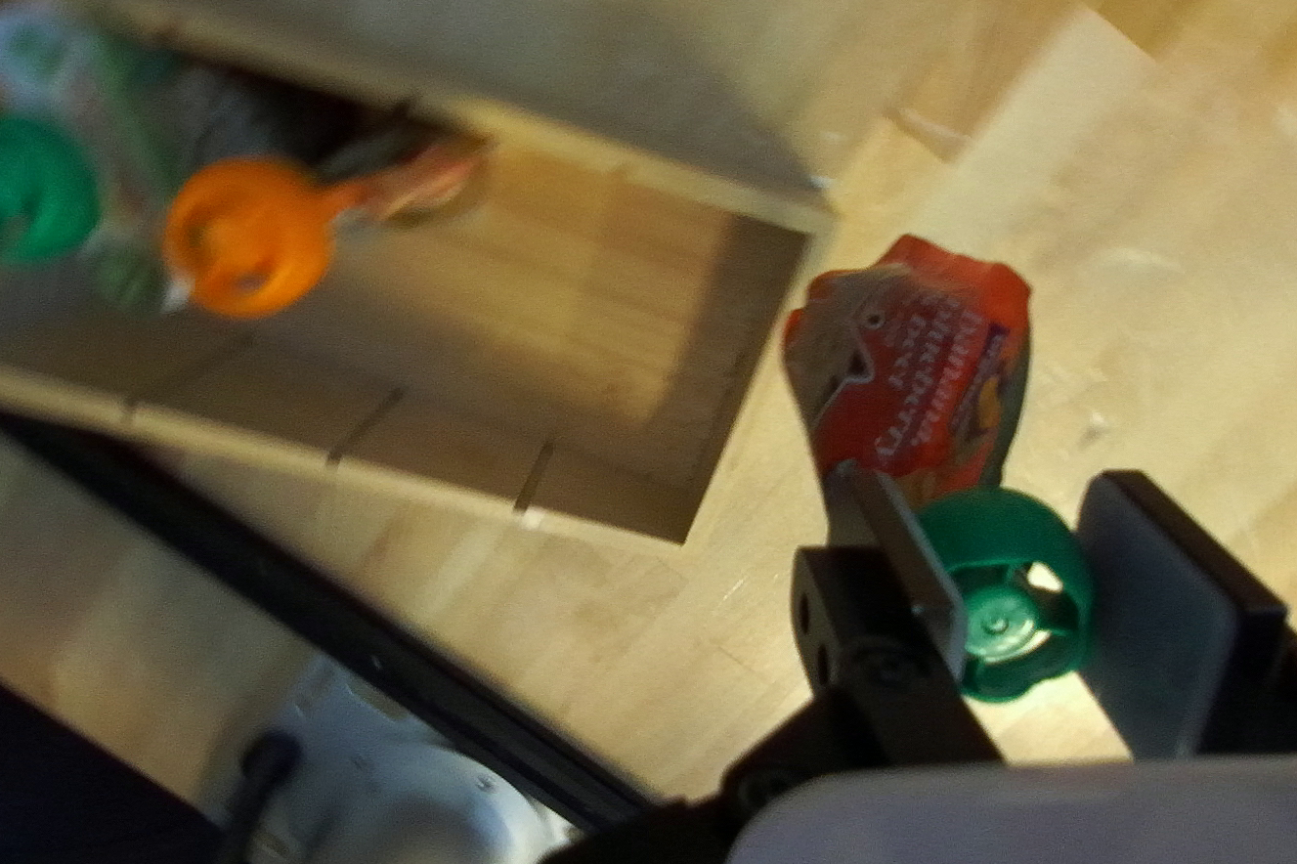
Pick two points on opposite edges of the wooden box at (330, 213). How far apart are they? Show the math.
Physical size ~ 12.8 cm
Edge pixels: (266, 463), (372, 51)
Size in pixels = sqrt((372 - 266)**2 + (463 - 51)**2) = 425 px
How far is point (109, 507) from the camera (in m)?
0.422
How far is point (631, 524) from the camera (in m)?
0.353
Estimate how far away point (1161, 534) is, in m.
0.134
